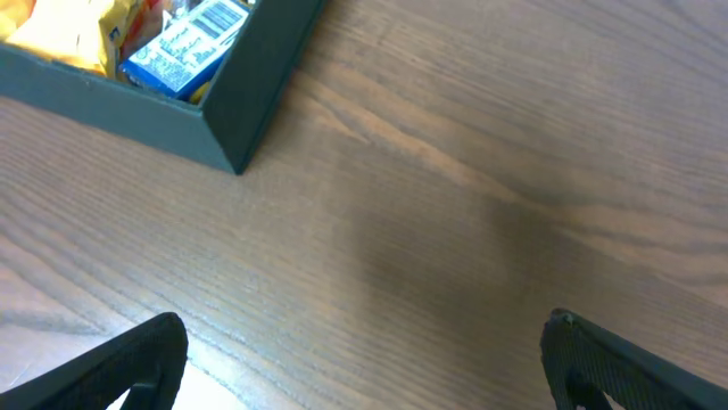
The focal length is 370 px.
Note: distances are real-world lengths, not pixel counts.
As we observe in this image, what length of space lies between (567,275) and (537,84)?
149 mm

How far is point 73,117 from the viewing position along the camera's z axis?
9.48 inches

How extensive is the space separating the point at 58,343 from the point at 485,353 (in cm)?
24.6

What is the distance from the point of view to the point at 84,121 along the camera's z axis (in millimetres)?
241

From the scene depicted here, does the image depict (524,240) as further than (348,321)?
Yes

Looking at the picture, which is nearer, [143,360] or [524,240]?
[143,360]

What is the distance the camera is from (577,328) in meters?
0.082

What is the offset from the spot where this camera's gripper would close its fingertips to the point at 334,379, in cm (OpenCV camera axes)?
(-1.5, 6.7, 11.7)

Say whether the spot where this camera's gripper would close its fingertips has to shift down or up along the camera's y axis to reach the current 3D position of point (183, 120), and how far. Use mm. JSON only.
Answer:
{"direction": "up", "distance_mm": 77}

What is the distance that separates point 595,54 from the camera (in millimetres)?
307

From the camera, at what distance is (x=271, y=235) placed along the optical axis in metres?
0.234

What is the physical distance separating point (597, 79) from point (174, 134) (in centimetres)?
31.9

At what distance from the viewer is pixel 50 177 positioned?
233 millimetres

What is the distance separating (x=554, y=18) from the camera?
0.315 metres

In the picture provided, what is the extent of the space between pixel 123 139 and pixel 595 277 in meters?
0.329

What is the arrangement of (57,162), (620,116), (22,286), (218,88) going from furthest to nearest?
(620,116) > (57,162) > (22,286) > (218,88)

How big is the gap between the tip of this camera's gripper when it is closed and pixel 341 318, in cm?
13.3

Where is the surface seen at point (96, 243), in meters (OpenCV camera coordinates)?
(-0.161, 0.024, 0.223)

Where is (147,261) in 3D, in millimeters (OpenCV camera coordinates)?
(-129, 35, 222)

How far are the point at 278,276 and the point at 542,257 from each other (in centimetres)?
17.4

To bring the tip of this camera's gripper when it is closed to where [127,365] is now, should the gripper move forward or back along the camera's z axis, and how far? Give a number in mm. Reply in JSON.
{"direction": "back", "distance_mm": 23}

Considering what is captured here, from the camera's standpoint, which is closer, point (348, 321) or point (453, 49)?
point (348, 321)

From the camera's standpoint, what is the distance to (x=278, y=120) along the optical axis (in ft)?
0.852

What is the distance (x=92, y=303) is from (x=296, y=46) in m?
0.213

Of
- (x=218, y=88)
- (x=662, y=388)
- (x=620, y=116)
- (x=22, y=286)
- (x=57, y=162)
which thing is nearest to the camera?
(x=662, y=388)

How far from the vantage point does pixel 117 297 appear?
21.4 cm

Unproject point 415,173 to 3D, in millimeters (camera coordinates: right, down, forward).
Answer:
(38, -21, 257)
